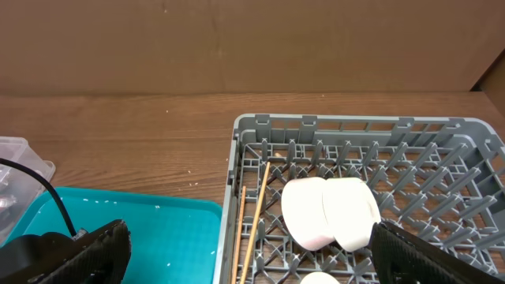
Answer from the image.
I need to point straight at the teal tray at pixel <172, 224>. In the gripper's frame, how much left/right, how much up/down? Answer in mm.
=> 153 millimetres to the left; 280 millimetres down
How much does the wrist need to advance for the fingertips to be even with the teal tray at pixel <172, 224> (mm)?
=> 309 millimetres
